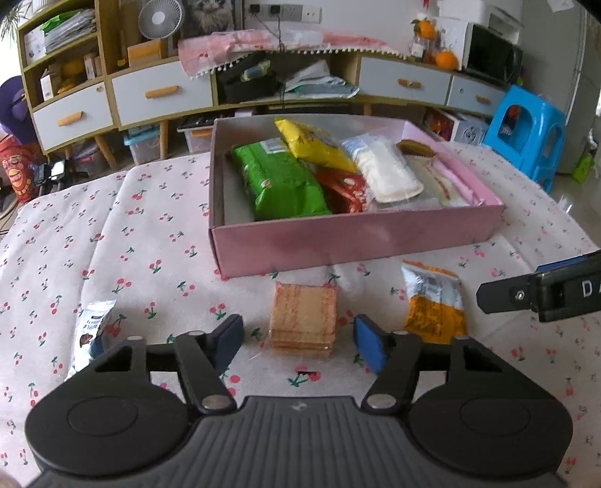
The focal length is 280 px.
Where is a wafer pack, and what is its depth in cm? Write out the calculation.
Location: (302, 320)
Edges: (271, 314), (336, 320)
Size in the image = √((336 - 271)² + (320 - 314)²) = 65 px
Real size ≈ 3.5 cm
Depth = focal length × real size / size in the image = 280 × 3.5 / 65 = 15.1 cm
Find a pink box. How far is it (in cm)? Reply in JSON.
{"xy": [357, 240], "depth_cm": 18.6}
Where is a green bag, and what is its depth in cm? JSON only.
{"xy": [278, 184], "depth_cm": 19.0}
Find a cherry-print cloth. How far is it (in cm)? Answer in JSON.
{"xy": [150, 233], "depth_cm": 21.7}
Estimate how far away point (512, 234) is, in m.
0.24
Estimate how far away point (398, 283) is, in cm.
19.2
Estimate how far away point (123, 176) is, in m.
0.29
